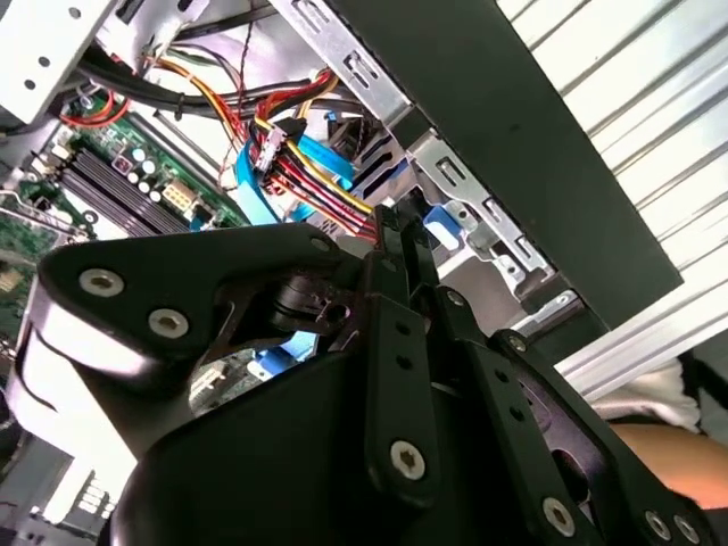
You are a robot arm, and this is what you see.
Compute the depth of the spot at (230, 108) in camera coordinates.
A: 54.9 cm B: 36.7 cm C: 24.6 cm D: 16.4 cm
C: 24.6 cm
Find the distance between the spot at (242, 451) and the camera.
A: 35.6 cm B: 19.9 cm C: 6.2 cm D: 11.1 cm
C: 6.2 cm
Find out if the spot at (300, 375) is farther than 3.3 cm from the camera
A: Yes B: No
A: Yes
